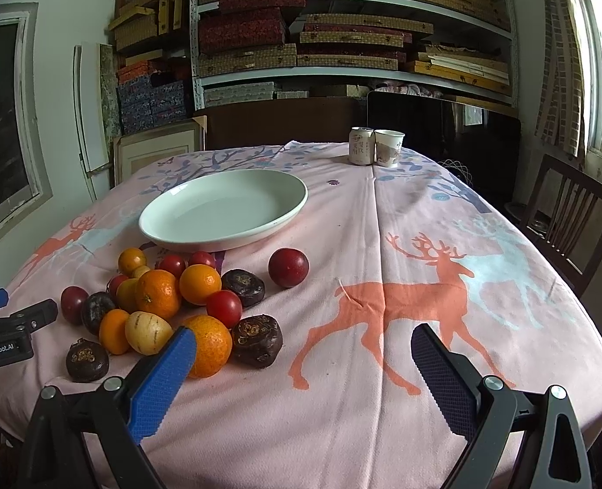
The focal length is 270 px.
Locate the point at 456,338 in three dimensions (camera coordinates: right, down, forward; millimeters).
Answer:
(132, 79, 189)

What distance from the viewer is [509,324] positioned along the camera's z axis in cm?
18.8

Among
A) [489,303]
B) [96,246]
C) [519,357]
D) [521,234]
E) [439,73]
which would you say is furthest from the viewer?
[439,73]

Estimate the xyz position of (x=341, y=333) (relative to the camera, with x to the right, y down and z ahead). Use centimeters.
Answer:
(3.3, 7.2, 20.6)

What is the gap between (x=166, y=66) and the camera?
1.368 meters

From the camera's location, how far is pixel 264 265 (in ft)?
0.963

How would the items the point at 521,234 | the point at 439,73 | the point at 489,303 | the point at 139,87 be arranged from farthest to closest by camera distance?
the point at 139,87, the point at 439,73, the point at 521,234, the point at 489,303

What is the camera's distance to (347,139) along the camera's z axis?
1318 millimetres

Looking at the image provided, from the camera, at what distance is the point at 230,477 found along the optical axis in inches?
3.97

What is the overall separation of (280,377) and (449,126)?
1.442m

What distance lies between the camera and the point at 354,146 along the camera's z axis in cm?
60.7

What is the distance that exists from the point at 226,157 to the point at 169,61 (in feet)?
4.728

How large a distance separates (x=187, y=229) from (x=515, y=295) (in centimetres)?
43.1

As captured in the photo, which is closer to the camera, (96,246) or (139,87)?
(96,246)

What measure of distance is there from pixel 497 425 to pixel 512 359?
17.5cm

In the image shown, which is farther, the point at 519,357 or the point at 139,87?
the point at 139,87

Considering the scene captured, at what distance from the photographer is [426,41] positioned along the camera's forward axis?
3.901 feet

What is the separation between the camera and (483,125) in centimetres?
110.7

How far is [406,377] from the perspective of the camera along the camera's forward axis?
160mm

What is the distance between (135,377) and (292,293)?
0.191 m

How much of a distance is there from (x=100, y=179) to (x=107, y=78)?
0.676m

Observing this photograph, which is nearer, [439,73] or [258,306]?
[258,306]

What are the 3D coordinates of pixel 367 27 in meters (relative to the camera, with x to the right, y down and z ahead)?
(0.343, -1.150, 1.029)
